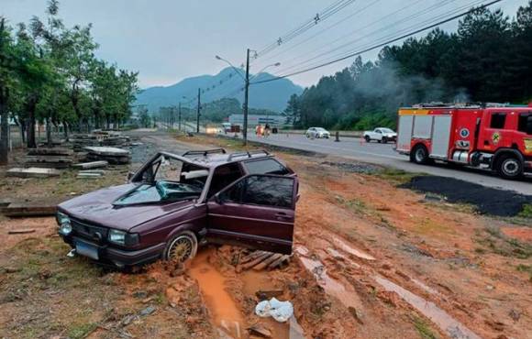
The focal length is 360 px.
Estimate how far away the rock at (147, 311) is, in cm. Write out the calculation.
Endpoints: (140, 315), (155, 307)
True size: about 19.0 cm
Size in pixels = sqrt((155 - 140)^2 + (315 - 307)^2) = 17 px
Distance from the camera = focal length * true size / size in pixels = 360 * 19.0 / 17 = 402.4 cm
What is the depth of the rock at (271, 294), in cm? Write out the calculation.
Endpoints: (255, 294), (283, 293)
True size: about 36.4 cm
Size in pixels = sqrt((283 - 255)^2 + (294 - 293)^2) = 28 px
Distance from the camera = focal length * true size / size in pixels = 360 * 36.4 / 28 = 468.0 cm
